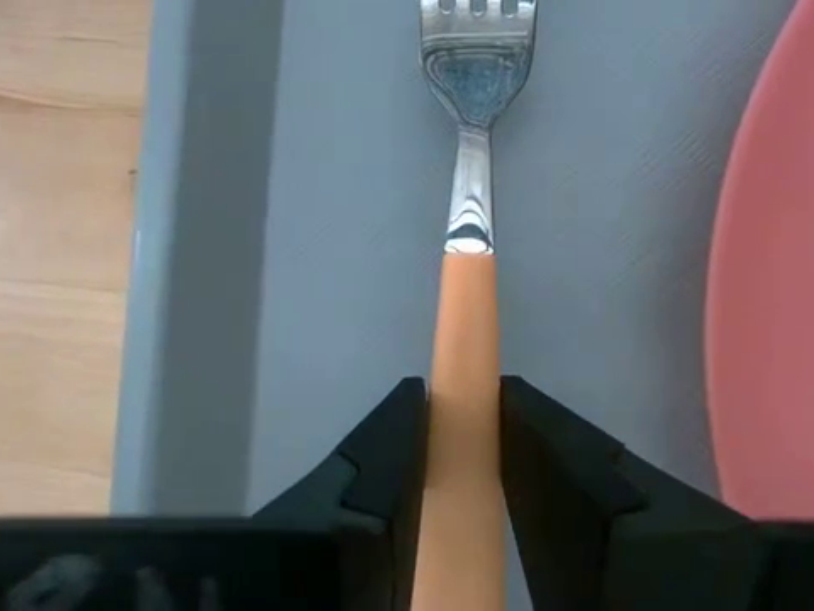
1. Camera-to-fork range, in centimetres?
10.9
2. How far does the thin handle sit from the gripper fingertips, in centimetres?
2.4
3. Relative to the gripper's current aim, how far over and up or down is the fork, in centimetres?
0.2 to the right and 6.8 up
